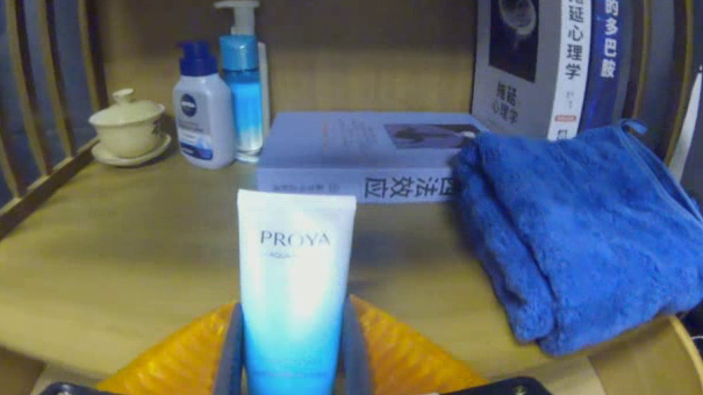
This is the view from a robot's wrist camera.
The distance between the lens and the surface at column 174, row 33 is 367 millimetres.
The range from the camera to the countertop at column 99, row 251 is 232 millimetres.
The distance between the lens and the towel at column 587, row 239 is 172 millimetres.
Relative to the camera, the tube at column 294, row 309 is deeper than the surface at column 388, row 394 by 39 millimetres.
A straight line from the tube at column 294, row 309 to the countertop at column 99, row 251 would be 197 millimetres long.
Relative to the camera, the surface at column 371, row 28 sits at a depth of 392 millimetres.
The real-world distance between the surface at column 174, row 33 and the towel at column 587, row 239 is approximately 453 millimetres.
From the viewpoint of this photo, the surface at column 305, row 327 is 122 millimetres away.
